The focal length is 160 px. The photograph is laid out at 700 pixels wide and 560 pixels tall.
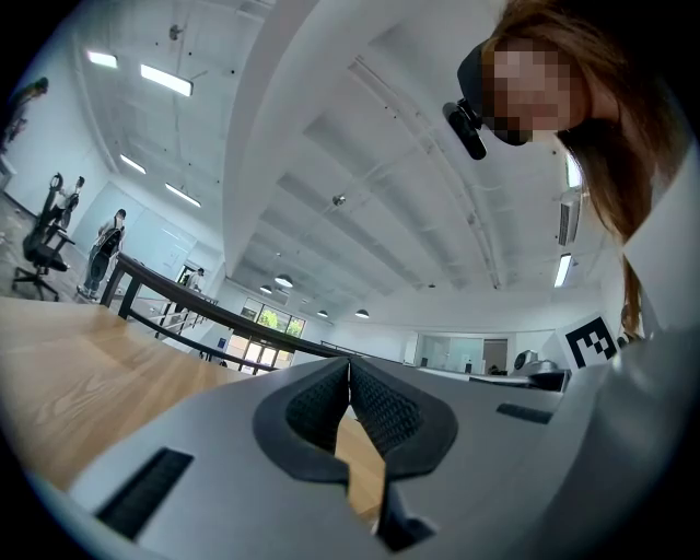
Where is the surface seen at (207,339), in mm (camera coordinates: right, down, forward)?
(-5281, 2322, 4829)

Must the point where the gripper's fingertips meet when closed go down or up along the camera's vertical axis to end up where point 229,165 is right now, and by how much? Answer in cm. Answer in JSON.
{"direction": "up", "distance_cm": 114.4}

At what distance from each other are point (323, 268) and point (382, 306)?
106.95 inches

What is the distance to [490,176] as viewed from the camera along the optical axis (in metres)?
1.82

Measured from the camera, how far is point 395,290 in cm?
636.4

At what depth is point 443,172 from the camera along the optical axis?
6.696 ft

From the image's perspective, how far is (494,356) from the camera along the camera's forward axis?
415.2 cm

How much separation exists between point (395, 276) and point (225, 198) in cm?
495.8

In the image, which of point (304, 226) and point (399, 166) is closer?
point (399, 166)

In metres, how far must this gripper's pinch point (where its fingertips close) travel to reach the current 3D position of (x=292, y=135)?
2.72

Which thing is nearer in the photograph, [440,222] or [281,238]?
[440,222]

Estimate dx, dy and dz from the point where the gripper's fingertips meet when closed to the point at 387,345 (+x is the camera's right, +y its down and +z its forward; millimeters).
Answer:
(1408, 2448, 5652)

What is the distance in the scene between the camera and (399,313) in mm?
5919

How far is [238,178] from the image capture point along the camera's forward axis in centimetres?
139.8

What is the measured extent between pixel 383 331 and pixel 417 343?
4.381ft

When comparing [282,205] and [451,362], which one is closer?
[282,205]

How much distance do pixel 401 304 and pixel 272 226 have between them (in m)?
5.11

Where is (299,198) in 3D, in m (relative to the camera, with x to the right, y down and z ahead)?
(-1.098, -1.733, 3.347)

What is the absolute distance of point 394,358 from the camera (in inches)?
213.77

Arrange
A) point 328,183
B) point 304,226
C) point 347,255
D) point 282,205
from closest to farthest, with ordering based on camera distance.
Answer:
point 328,183, point 282,205, point 304,226, point 347,255

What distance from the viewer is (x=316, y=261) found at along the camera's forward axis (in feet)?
18.02

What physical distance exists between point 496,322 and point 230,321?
628.1 centimetres

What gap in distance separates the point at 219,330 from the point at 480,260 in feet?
29.33

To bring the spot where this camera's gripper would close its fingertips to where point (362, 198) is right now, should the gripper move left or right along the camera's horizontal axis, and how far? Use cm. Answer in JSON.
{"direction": "right", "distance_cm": 26.5}

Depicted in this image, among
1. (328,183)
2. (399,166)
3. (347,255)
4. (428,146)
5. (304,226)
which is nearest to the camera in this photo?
(428,146)

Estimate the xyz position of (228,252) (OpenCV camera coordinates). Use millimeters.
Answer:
(-3001, -627, 3545)

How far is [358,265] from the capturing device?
5.32 metres
